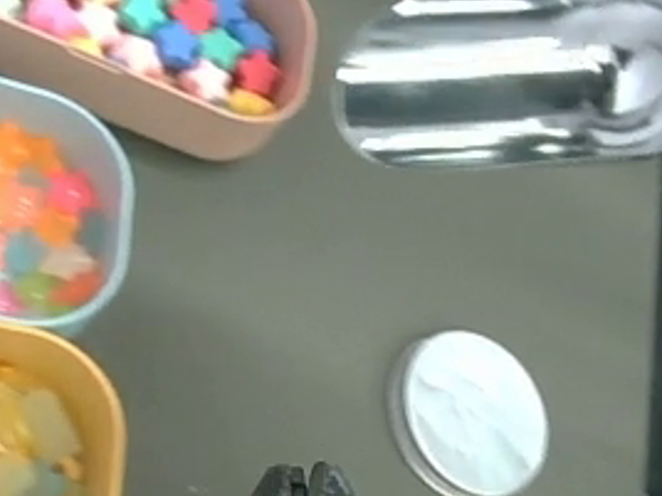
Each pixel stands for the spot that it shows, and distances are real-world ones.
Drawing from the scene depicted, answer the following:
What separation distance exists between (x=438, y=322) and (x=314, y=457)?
0.11 metres

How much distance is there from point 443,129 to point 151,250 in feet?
0.57

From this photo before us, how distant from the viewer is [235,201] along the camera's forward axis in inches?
18.30

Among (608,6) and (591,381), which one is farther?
(591,381)

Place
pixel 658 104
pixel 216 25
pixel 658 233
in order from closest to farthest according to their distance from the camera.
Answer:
pixel 658 104 < pixel 216 25 < pixel 658 233

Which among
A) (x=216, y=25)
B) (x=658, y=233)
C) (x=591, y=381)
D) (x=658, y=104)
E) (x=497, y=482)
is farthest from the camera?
(x=658, y=233)

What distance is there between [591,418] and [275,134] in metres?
0.23

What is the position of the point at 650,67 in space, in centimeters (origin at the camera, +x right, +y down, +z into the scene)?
(9.4, -5.2, 29.4)

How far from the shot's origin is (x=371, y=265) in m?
0.49

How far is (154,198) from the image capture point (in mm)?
442

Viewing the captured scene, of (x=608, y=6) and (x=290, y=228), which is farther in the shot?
(x=290, y=228)

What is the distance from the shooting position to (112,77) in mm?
411

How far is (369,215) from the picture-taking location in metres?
0.50

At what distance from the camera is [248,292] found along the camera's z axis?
0.44 metres

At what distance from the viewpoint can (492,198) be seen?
0.56m

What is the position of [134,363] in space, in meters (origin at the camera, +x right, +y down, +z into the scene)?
(-0.082, 0.049, 0.399)

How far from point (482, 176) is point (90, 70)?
0.795ft

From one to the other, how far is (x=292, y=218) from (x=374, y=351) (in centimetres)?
7.6

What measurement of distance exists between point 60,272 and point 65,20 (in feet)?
0.38

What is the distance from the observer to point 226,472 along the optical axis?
397mm

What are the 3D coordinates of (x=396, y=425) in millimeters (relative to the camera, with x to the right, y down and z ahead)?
(31, 84, 450)

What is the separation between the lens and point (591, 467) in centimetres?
50.3

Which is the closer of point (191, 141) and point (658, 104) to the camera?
point (658, 104)
